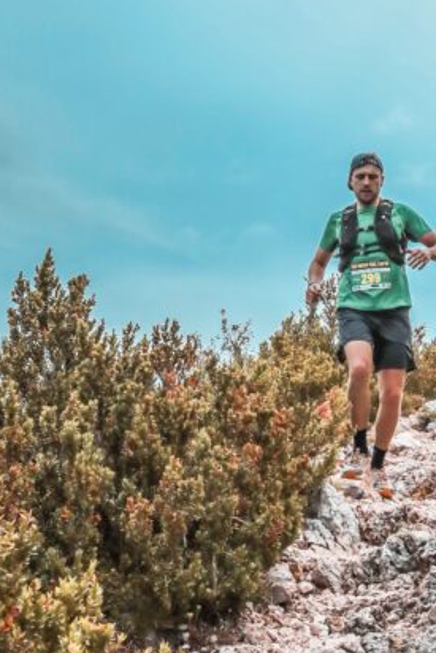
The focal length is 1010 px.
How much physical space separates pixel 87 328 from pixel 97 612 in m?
4.71

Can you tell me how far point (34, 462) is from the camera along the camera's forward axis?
22.1ft

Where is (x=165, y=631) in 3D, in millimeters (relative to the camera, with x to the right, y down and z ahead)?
(-335, 2009, 6705)

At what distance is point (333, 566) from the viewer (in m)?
7.82

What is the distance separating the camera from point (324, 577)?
765 centimetres

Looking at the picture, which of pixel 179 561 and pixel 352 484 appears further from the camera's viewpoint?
pixel 352 484

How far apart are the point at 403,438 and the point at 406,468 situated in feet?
5.16

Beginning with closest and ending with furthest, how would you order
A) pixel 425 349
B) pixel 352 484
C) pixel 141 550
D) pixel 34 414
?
pixel 141 550 < pixel 34 414 < pixel 352 484 < pixel 425 349

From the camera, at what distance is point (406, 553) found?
25.7ft

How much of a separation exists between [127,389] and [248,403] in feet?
3.28

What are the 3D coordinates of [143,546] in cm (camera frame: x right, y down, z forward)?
(-46, 137, 639)

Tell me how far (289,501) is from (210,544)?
38.6 inches

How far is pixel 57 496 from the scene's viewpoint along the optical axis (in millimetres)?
6646

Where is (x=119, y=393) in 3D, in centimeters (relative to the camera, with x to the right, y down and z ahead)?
(-69, 48, 730)

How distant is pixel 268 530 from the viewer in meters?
7.06

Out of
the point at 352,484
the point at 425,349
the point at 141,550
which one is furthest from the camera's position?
the point at 425,349

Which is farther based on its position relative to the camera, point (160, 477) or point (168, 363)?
point (168, 363)

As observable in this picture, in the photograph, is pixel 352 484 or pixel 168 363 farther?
pixel 352 484

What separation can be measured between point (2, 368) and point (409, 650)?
3758 mm

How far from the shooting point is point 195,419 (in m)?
7.41

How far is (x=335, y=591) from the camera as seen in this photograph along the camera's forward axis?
760cm

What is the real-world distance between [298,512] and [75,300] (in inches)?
98.2

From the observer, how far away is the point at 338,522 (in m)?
8.56
